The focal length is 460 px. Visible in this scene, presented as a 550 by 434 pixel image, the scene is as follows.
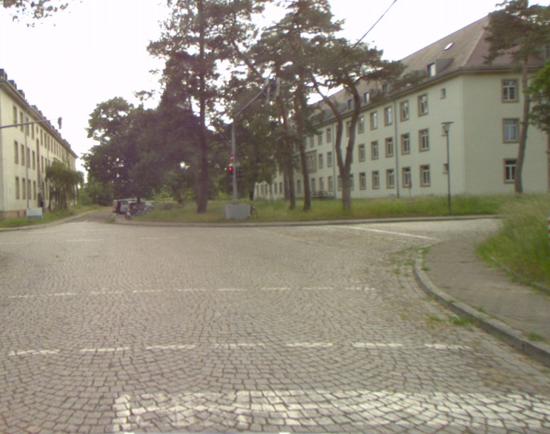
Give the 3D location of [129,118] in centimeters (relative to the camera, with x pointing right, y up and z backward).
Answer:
(-1534, 1048, -4629)

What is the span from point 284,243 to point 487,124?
36.1 metres

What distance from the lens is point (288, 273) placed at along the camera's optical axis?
34.2 ft

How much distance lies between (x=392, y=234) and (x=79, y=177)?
4408 cm

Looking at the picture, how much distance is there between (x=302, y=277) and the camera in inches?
391

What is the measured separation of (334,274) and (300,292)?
2.24m

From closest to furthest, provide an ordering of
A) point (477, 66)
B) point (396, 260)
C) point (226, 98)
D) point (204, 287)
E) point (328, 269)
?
point (204, 287) → point (328, 269) → point (396, 260) → point (226, 98) → point (477, 66)

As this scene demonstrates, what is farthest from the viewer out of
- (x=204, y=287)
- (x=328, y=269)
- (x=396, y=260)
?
(x=396, y=260)

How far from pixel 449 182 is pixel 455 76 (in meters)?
9.47

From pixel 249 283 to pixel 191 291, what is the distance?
4.55 feet

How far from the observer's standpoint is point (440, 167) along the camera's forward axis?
50168mm

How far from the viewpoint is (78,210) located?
6116 centimetres

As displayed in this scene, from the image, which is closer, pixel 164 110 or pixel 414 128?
pixel 164 110

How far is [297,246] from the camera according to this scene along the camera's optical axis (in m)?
15.9

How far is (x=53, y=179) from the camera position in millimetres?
54154

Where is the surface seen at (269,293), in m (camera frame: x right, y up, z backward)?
(-0.18, -1.31, -8.31)

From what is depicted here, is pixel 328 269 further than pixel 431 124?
No

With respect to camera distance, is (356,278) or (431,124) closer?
(356,278)

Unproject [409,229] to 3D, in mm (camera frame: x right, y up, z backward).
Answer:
(5231, -532, -22468)

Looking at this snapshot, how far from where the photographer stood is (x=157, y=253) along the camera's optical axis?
13398 mm

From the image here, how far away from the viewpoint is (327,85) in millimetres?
28242

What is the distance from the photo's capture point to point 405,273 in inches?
439

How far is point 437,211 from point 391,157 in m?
27.2
